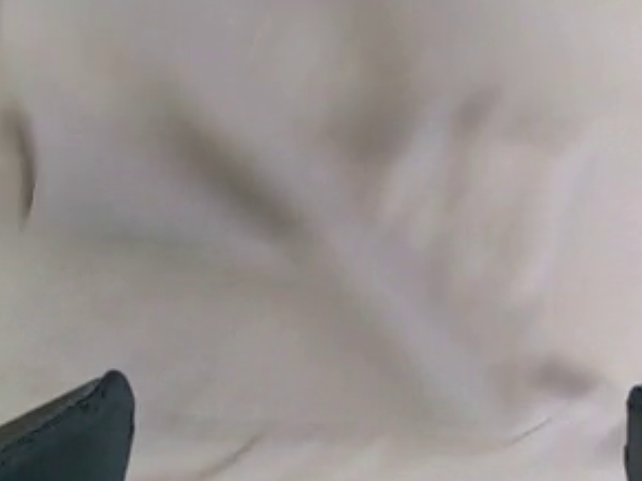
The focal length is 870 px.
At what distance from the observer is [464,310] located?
0.898 feet

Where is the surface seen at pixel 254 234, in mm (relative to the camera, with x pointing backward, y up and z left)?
(-242, 1, 18)

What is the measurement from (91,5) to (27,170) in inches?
1.66

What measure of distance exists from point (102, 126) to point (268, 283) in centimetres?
6.2

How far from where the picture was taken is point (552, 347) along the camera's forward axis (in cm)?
29.1

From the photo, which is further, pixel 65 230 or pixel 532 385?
pixel 532 385

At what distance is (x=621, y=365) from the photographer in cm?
30.5

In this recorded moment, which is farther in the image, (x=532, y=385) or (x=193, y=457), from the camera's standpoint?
(x=532, y=385)

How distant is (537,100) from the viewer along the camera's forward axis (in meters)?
0.262

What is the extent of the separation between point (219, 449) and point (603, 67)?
0.166m

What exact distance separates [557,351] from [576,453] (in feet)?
0.151

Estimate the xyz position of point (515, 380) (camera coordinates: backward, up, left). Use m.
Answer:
(-0.289, -0.048, -0.067)

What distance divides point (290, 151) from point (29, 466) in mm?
140

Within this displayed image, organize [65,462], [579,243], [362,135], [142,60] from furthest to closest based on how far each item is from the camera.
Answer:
[579,243] → [362,135] → [142,60] → [65,462]

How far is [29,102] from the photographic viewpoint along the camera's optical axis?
213 mm

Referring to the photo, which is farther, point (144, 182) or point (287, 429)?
point (287, 429)

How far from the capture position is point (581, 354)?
11.68 inches

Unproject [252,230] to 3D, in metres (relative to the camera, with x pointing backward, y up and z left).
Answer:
(-0.241, 0.002, 0.018)

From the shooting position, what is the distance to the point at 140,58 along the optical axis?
219mm

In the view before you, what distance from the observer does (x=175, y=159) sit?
0.229 meters

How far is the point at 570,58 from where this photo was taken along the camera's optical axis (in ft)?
0.860

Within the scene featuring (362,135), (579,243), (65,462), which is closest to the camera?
(65,462)
